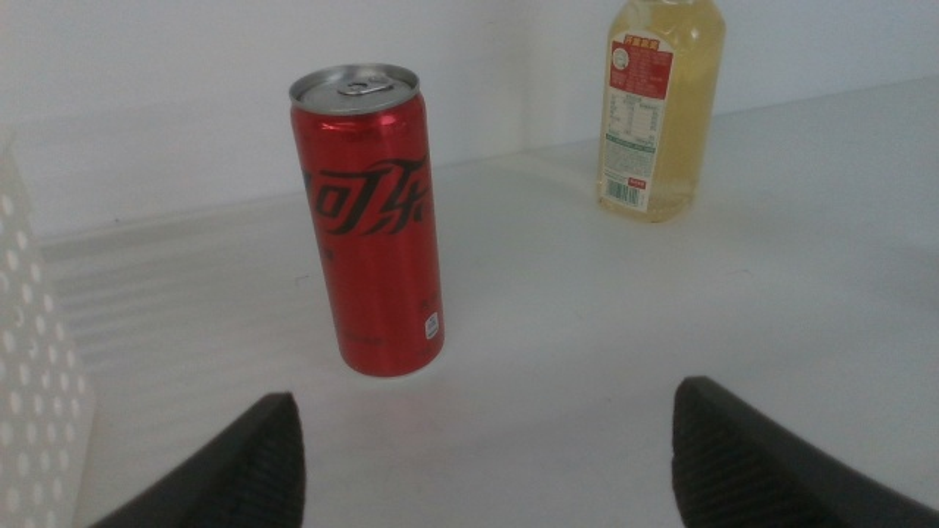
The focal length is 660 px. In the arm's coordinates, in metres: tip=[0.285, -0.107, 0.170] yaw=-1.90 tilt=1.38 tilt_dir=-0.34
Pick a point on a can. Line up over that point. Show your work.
Can: pixel (371, 220)
Where the gripper would land: below the picture
Offset right in the picture ≈ -0.043 m
Offset up in the picture ≈ 0.161 m
Picture right, in the arm's axes = (cos(yaw), sin(yaw)) = (cos(-1.90), sin(-1.90)) = (-0.323, -0.946)
Picture up, in the arm's axes = (-sin(yaw), cos(yaw)) = (0.946, -0.323)
Move = offset right × picture right + offset up × picture up = -0.043 × (-0.323, -0.946) + 0.161 × (0.946, -0.323) = (0.166, -0.011) m
New position = tip + move = (0.285, -0.107) + (0.166, -0.011) = (0.451, -0.118) m
Distance to move = √(0.166² + (-0.011)²) = 0.166 m
Lined up before moving (within 0.02 m)? 0.166 ≥ 0.02, so no
